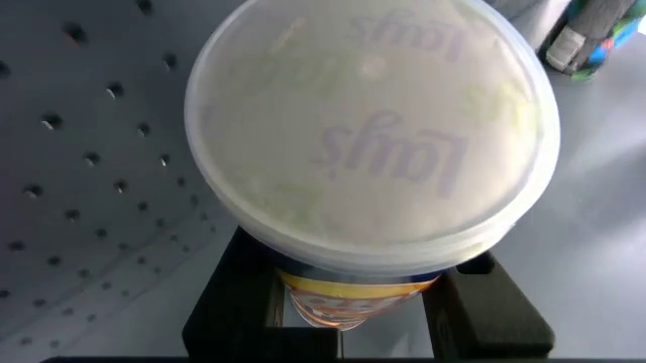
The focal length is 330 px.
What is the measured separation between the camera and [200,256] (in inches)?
10.43

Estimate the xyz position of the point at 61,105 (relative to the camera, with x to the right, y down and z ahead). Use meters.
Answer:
(-0.117, -0.037, 0.140)

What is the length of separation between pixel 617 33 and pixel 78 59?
41.6cm

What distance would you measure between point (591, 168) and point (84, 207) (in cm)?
39.9

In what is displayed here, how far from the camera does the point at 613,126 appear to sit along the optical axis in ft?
1.081

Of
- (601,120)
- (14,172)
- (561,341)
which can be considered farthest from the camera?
(601,120)

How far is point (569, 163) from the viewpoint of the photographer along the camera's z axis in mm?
304

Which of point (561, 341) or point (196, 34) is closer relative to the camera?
point (196, 34)

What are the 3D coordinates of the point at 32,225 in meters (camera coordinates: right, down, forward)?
(-0.151, 0.018, 0.164)

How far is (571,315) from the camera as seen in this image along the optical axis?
0.233 metres

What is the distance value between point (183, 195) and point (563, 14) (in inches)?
15.24

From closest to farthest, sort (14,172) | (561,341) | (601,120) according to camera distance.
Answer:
(14,172), (561,341), (601,120)

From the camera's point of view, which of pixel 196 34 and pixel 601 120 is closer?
pixel 196 34

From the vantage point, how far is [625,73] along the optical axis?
1.221 feet

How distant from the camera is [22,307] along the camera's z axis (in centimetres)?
18.8

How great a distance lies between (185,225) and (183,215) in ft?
0.037

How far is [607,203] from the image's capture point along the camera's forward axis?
0.281 m

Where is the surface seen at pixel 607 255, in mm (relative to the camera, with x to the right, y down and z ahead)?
(218, 51, 256)

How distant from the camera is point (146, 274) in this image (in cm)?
24.3

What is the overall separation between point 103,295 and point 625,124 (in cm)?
48.9

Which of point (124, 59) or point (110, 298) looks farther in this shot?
point (110, 298)

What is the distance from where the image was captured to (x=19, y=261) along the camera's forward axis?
0.171 m

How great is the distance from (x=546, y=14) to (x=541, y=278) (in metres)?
0.311
